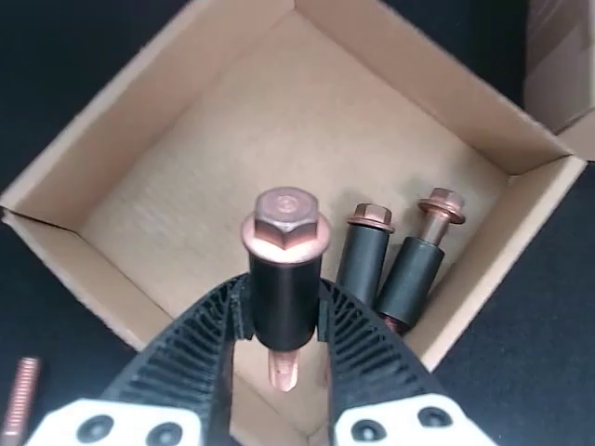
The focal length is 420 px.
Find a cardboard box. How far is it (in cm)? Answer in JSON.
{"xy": [323, 97], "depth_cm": 21.2}
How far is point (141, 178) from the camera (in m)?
0.208
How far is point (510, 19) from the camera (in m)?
0.222
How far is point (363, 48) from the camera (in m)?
0.208
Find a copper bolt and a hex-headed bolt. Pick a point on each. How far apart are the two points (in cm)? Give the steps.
Copper bolt: pixel (442, 208), depth ≈ 18.3 cm
Hex-headed bolt: pixel (368, 214), depth ≈ 18.2 cm
Gap across the image ≈ 3.2 cm
Depth gap = 18.3 - 18.2 = 0.1 cm
Distance = √(gap across the image² + depth gap²) = √(3.2² + 0.1²) = 3.2 cm
